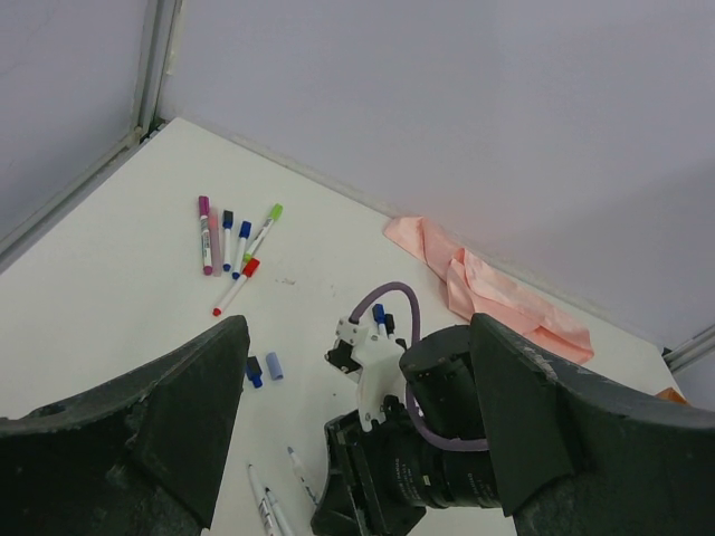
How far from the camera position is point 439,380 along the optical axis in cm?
25.9

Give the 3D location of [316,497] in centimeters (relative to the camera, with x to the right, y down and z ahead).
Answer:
(-4.4, 21.5, 40.4)

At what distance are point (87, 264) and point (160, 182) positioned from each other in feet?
0.587

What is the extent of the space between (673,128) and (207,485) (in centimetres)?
81.9

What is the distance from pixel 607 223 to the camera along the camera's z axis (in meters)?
0.795

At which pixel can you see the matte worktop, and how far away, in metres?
(135,222), 0.534 metres

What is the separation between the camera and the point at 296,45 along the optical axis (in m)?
0.647

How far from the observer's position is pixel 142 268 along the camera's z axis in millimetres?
492

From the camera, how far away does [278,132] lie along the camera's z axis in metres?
0.740

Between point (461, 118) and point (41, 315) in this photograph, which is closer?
point (41, 315)

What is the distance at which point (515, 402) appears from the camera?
10.4 centimetres

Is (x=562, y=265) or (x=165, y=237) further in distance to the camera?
(x=562, y=265)

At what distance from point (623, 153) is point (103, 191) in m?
0.778

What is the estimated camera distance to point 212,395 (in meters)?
0.112

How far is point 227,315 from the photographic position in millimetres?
503

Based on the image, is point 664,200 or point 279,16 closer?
point 279,16

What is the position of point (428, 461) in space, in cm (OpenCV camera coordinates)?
(4.3, 13.2, 29.4)

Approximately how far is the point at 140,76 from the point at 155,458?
0.733 m
